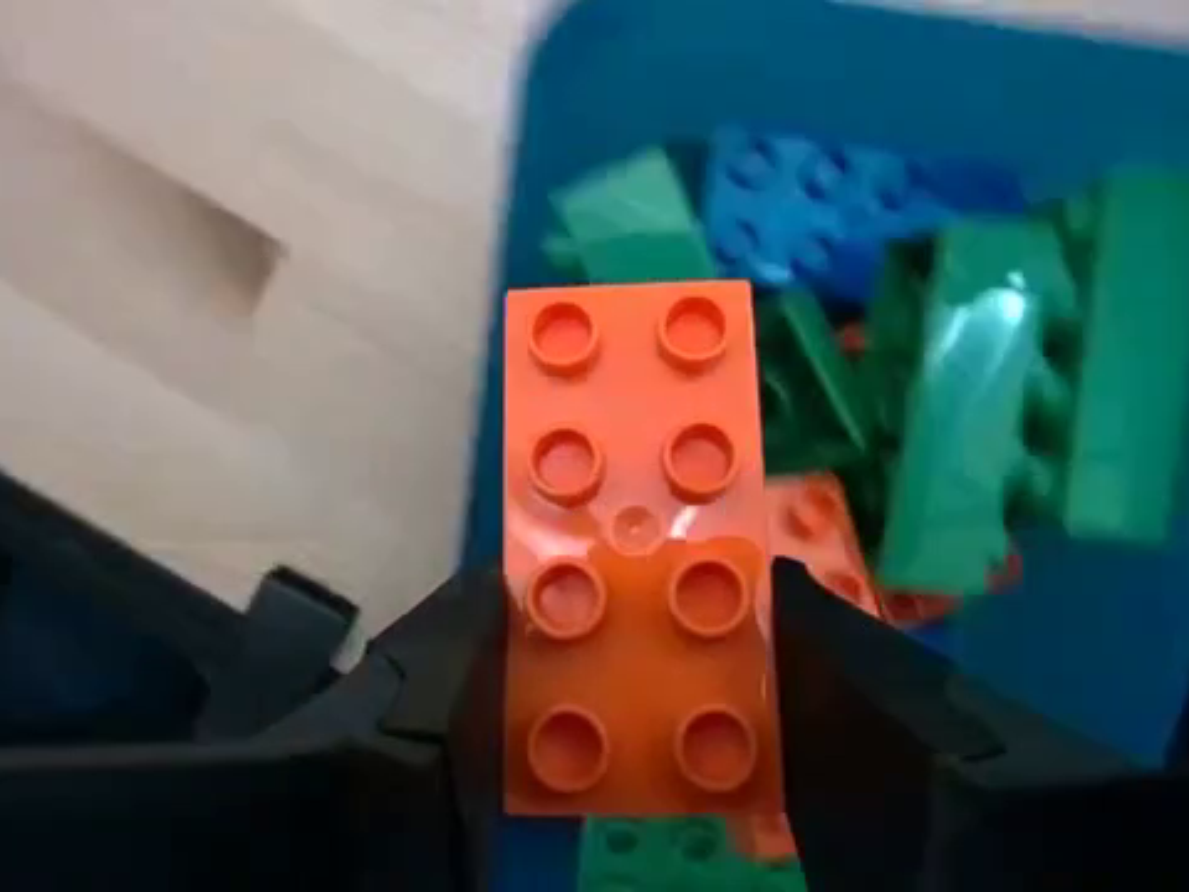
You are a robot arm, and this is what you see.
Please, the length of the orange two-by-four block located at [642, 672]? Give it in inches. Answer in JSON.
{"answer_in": 2.5}
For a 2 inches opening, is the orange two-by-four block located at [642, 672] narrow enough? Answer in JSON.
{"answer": true}
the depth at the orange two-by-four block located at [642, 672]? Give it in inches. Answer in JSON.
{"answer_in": 3.6}
